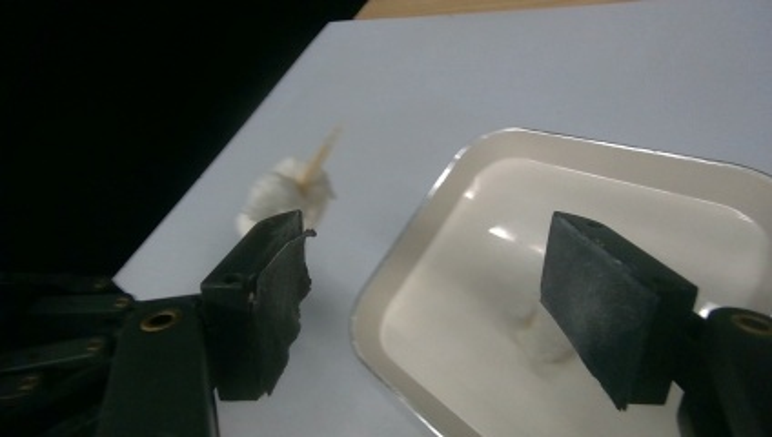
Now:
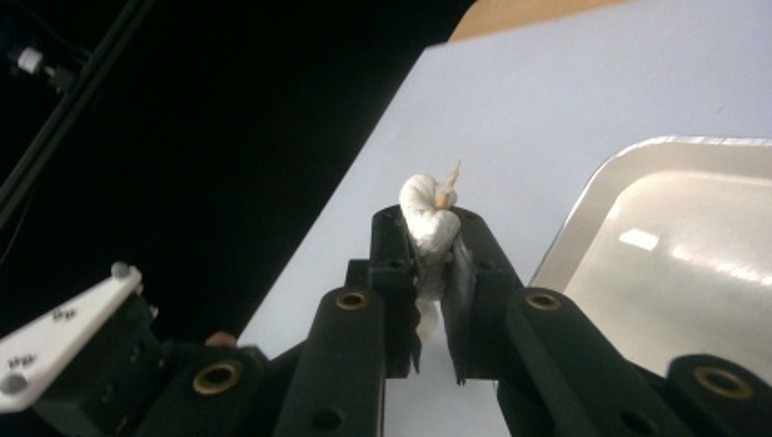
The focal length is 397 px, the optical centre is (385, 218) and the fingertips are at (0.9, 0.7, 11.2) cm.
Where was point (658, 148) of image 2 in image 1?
[512, 136]
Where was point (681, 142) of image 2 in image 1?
[530, 133]
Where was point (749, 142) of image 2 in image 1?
[576, 138]
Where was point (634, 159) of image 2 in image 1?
[493, 144]
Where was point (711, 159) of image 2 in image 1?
[553, 150]
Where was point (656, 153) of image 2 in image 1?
[510, 140]
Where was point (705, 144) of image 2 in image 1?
[549, 137]
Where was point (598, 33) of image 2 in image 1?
[484, 33]
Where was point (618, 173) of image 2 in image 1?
[479, 157]
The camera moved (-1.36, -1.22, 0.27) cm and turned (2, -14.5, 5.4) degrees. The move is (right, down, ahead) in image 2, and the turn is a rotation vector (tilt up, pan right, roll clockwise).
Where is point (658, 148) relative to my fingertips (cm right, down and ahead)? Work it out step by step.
Match in image 1: (512, 136)
Lens distortion: small
Corrected for the turn = (512, 136) rotated by (-2, 14.5, -5.4) degrees = (625, 123)
Shift in x = 625 - 658 = -33 px
Pixels from centre = 625 - 385 = 240 px
Depth = (focal length * move right - pixels from centre * move ahead) / shift = (397 * (-1.36) - 240 * 0.27) / (-33) = (-539.92 - 64.8) / (-33) = -604.72 / (-33) = 18.3 cm
Right of the camera = (x - centre x) * depth / focal length = (658 - 385) * 18.3 / 397 = 12.6 cm
Down from the camera = (y - centre y) * depth / focal length = (148 - 218) * 18.3 / 397 = -3.2 cm
From the fingertips = (right, down, depth) - fingertips = (12.6, -3.2, 18.3) - (0.9, 0.7, 11.2) = (11.7, -3.9, 7.1) cm
Would the fingertips close on that exact spot? no
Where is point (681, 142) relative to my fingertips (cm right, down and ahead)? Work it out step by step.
Match in image 1: (530, 133)
Lens distortion: small
Corrected for the turn = (530, 133) rotated by (-2, 14.5, -5.4) degrees = (647, 117)
Shift in x = 647 - 681 = -34 px
Pixels from centre = 647 - 385 = 262 px
Depth = (focal length * move right - pixels from centre * move ahead) / shift = (397 * (-1.36) - 262 * 0.27) / (-34) = (-539.92 - 70.74) / (-34) = -610.66 / (-34) = 18.0 cm
Right of the camera ~ 13.6 cm
Down from the camera ~ -3.4 cm
From the fingertips = (right, down, depth) - fingertips = (13.6, -3.4, 18.0) - (0.9, 0.7, 11.2) = (12.7, -4.1, 6.8) cm
Would the fingertips close on that exact spot? no
